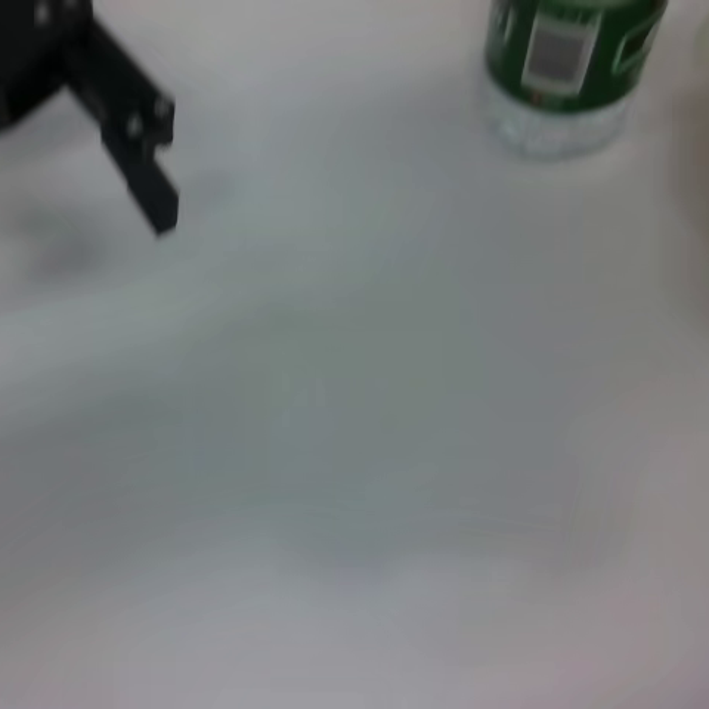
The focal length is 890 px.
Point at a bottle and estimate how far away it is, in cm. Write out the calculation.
Pixel: (563, 58)
Edges: (486, 79), (638, 79)
Span in the image = 638 - 486 = 152 px
True span ≈ 5.4 cm
Distance from the camera = focal length · true span / span in the image = 890 · 5.4 / 152 = 31.6 cm
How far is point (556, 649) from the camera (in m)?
0.279
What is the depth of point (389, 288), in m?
0.338
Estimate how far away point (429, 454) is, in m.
0.309
